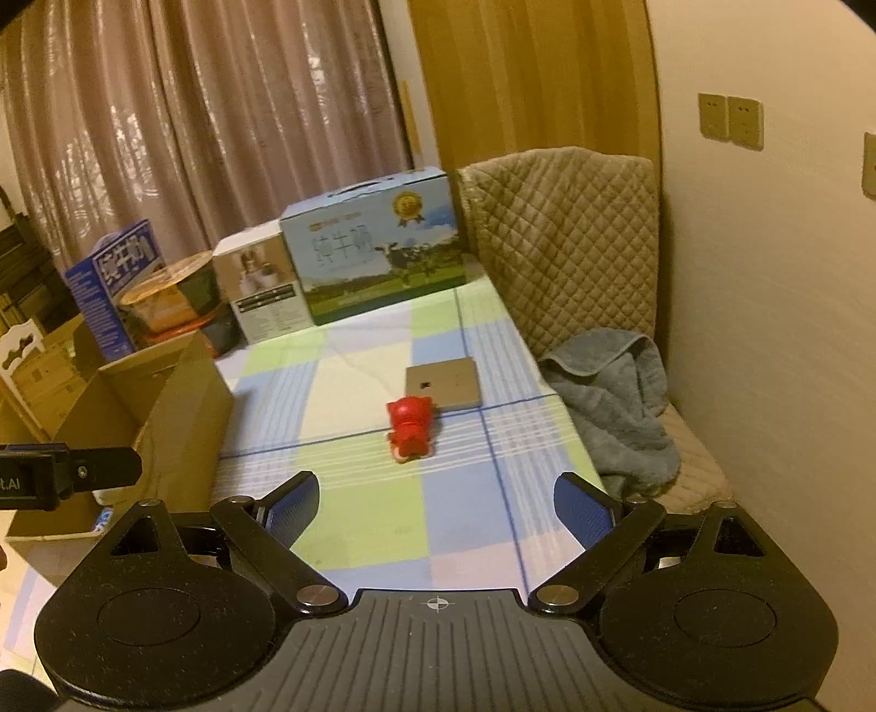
How wide is the brown card near (x=451, y=384), so I know how far to open the claw? Tell me briefly.
Answer: About 8.9 centimetres across.
I'm about to grab the red toy near (x=411, y=414). How wide is it? Answer in a sentence.
Answer: I'd put it at 4.0 centimetres.
From the image, estimate how long the red toy near (x=411, y=414) really is. Tell me briefly.
Answer: Roughly 6.7 centimetres at its longest.
